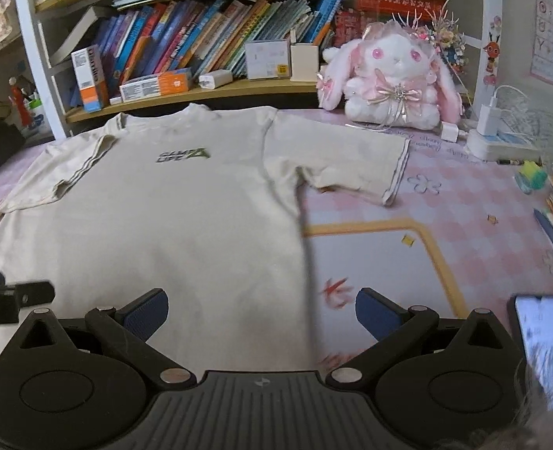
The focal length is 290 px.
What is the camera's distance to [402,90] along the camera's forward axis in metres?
0.373

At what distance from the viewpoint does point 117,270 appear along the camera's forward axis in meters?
0.228

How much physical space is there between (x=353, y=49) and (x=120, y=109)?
0.458 metres

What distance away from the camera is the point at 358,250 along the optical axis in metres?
0.239

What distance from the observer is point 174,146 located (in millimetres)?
399

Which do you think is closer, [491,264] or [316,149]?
[491,264]

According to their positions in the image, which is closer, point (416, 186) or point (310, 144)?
point (416, 186)

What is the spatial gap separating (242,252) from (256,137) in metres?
0.217

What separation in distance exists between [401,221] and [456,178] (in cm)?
13.3

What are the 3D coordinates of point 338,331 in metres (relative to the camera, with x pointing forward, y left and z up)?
(0.186, -0.043, -0.072)

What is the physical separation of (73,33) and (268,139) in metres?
0.491

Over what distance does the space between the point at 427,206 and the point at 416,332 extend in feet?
0.804

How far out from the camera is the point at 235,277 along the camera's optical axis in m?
0.221

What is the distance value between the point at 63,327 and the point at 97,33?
667mm

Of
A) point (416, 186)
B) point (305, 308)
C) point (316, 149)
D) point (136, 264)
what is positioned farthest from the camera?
point (316, 149)

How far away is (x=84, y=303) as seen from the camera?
0.201 m

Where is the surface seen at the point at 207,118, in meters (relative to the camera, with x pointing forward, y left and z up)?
(0.468, 0.117, 0.182)

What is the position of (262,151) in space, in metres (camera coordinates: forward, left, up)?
(0.369, 0.017, 0.095)

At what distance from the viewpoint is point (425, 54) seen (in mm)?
342

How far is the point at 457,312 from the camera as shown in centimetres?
18.6

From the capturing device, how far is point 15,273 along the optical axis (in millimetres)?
221

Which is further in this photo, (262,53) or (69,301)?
(262,53)

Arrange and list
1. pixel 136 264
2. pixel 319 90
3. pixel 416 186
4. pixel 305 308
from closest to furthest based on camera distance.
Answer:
pixel 305 308 → pixel 136 264 → pixel 416 186 → pixel 319 90
